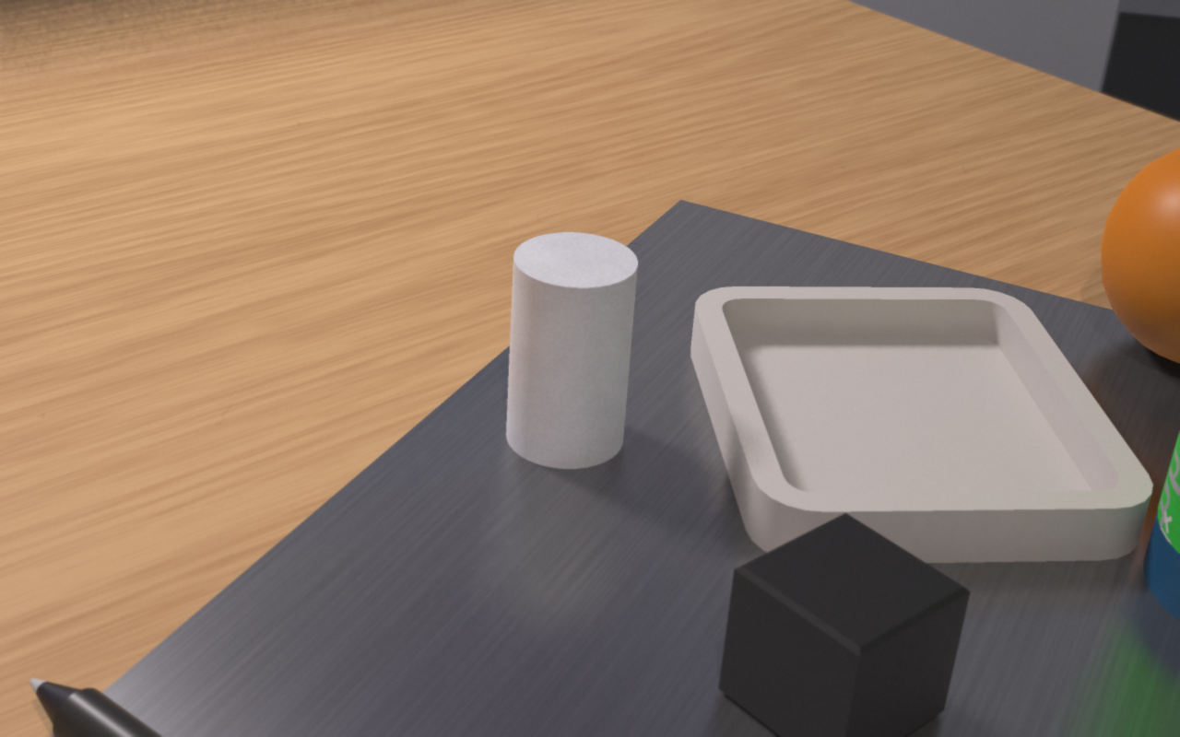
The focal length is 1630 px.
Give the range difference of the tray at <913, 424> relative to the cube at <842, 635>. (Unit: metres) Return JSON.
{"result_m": 0.123}
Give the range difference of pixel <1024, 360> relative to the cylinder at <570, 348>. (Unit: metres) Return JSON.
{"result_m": 0.060}
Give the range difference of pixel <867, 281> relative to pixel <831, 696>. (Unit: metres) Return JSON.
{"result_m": 0.195}
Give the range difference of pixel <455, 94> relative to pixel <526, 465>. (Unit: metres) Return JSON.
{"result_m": 0.224}
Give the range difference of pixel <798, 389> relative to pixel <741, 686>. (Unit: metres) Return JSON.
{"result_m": 0.109}
